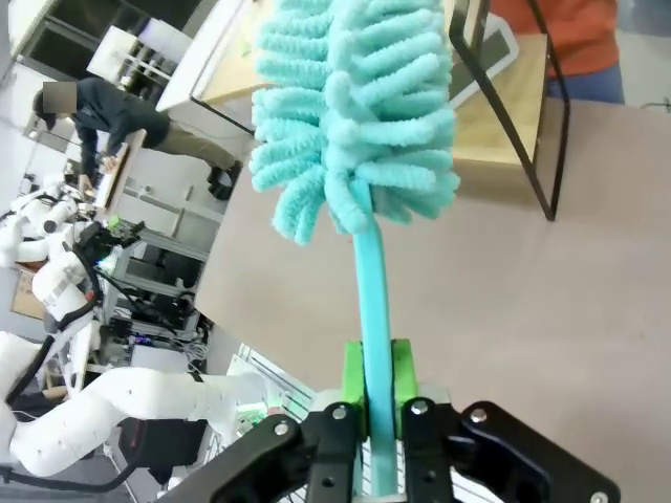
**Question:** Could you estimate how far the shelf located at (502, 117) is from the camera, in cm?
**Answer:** 27.8 cm

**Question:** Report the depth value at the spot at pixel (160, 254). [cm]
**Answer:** 267.0 cm

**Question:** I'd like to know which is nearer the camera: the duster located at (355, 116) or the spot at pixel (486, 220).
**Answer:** the duster located at (355, 116)

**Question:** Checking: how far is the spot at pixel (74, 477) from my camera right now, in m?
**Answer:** 2.640 m

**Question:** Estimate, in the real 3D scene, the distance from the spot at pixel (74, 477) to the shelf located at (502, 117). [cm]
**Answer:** 409.5 cm

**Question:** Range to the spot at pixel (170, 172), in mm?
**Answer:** 3352 mm

